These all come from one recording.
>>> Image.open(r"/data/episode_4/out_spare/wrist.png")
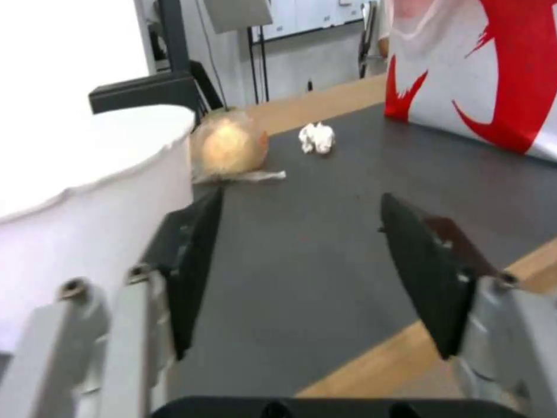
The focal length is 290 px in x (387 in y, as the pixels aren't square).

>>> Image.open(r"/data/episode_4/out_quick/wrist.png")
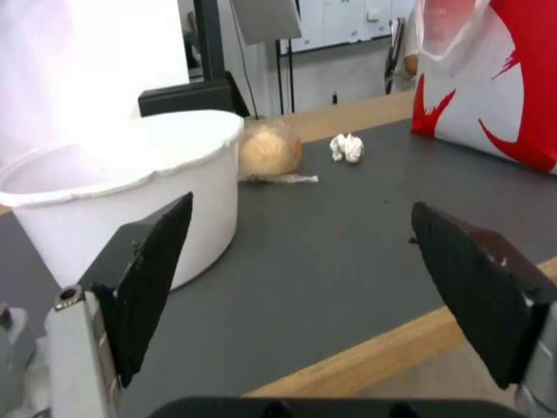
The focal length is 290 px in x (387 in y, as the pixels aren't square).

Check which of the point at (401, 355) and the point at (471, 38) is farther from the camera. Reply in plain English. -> Out of the point at (401, 355) and the point at (471, 38), the one further from the camera is the point at (471, 38).
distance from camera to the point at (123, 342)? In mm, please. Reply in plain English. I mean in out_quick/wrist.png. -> The camera sees the point at (123, 342) at a depth of 75 mm.
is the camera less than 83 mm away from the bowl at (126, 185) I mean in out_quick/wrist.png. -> No.
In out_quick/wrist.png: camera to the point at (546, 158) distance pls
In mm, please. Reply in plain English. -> The distance from the camera to the point at (546, 158) comes out to 346 mm.
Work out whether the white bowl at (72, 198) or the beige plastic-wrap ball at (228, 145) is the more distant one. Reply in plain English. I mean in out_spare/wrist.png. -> Of the white bowl at (72, 198) and the beige plastic-wrap ball at (228, 145), the more remote from the camera is the beige plastic-wrap ball.
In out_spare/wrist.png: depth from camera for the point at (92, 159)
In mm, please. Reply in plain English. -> From where the picture was taken, the point at (92, 159) is about 321 mm away.
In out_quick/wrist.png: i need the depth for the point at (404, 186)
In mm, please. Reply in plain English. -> From the lens, the point at (404, 186) is about 372 mm away.
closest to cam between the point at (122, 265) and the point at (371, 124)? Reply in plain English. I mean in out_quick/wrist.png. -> Comparing how far the point at (122, 265) and the point at (371, 124) are from the camera, the nearer is the point at (122, 265).
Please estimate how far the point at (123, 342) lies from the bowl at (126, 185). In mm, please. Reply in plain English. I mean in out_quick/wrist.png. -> The direct distance between the point at (123, 342) and the bowl at (126, 185) works out to 127 mm.
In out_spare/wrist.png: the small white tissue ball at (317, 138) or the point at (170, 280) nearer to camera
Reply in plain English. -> Of the small white tissue ball at (317, 138) and the point at (170, 280), the lower depth value goes to the point at (170, 280).
